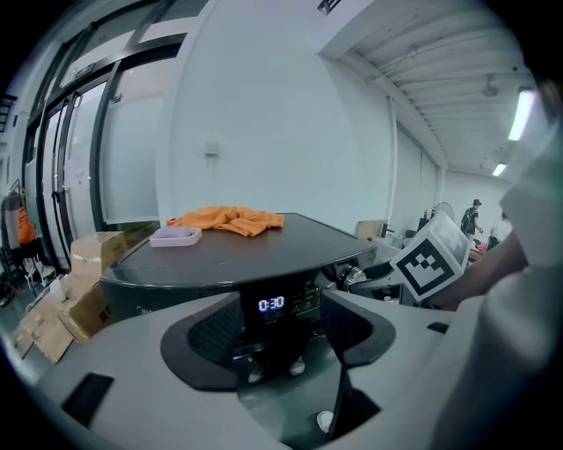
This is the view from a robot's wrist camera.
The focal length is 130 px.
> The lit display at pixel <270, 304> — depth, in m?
0.193
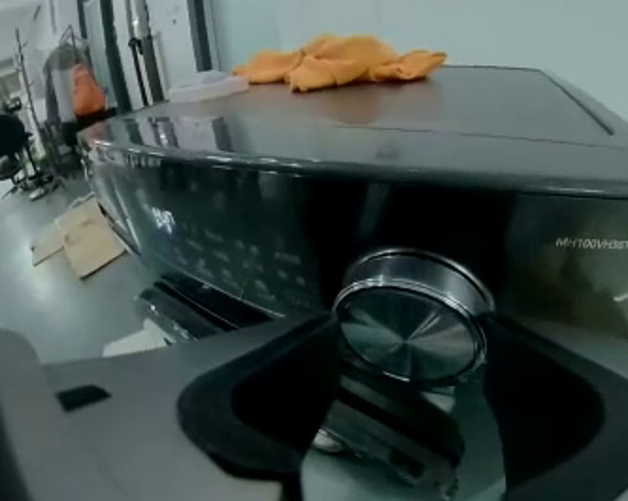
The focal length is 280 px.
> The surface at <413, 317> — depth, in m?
0.100
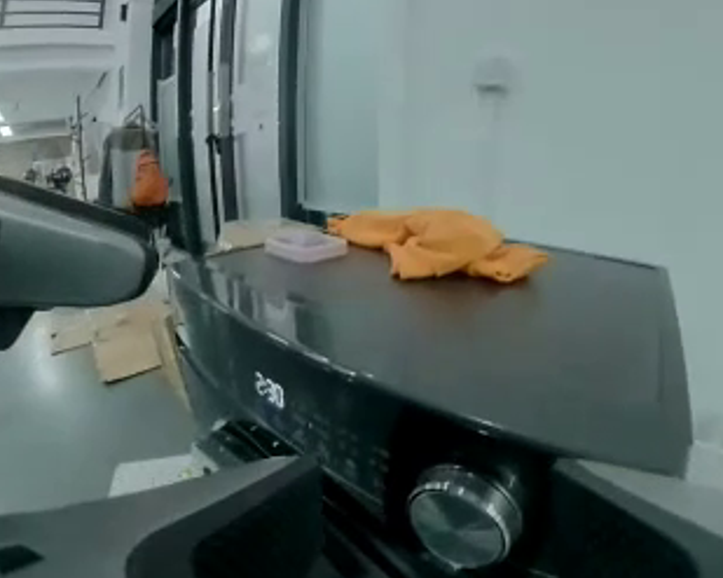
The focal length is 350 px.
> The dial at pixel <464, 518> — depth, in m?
0.163
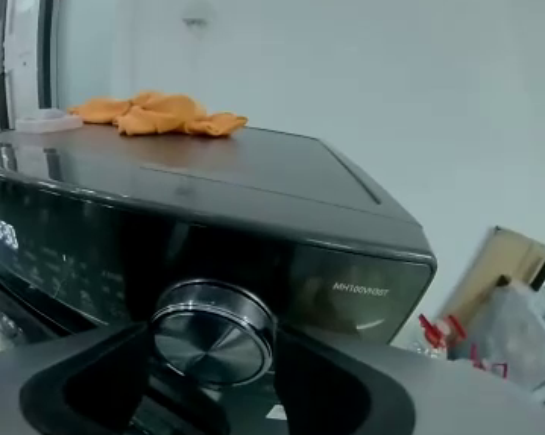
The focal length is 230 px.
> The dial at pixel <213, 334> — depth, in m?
0.095
